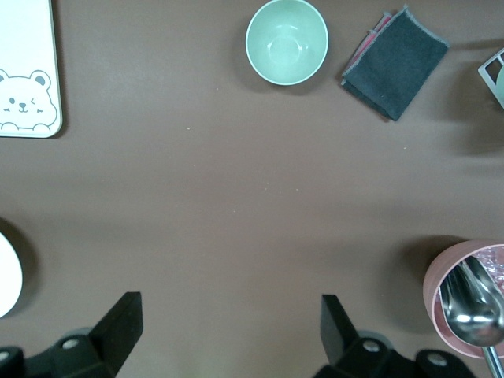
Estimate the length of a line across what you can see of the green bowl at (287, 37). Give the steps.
True span ≈ 12.4 cm
Opposite edges: (246, 42), (327, 42)
Span in the image = 327 - 246 = 81 px
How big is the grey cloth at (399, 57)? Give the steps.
True span ≈ 14.3 cm
Opposite edges: (366, 102), (423, 26)
Span in the image = √((423 - 366)² + (102 - 26)²) = 95 px
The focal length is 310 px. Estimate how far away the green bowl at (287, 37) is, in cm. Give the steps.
Depth = focal length × true span / span in the image = 310 × 12.4 / 81 = 47.5 cm
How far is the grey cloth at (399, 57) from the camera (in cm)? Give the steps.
Depth = focal length × true span / span in the image = 310 × 14.3 / 95 = 46.7 cm
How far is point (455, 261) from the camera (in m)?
0.464
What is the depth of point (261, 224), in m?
0.553
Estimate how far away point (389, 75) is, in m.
0.484
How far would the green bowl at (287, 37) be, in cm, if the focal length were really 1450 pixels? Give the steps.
Depth = focal length × true span / span in the image = 1450 × 12.4 / 81 = 222.0 cm
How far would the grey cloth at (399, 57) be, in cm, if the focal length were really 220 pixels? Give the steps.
Depth = focal length × true span / span in the image = 220 × 14.3 / 95 = 33.1 cm
